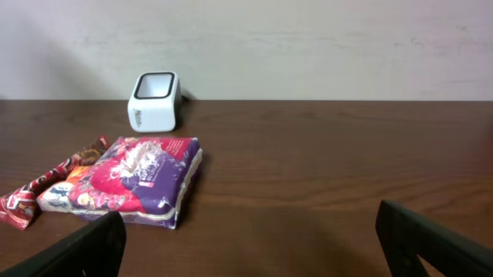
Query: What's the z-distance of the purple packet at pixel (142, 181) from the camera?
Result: Roughly 28.0 centimetres.
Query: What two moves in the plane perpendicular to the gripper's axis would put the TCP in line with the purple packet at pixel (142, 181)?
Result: Left: 11.5 centimetres and down: 9.0 centimetres.
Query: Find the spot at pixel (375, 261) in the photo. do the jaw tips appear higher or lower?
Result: Higher.
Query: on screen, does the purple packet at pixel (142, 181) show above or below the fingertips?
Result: Above.
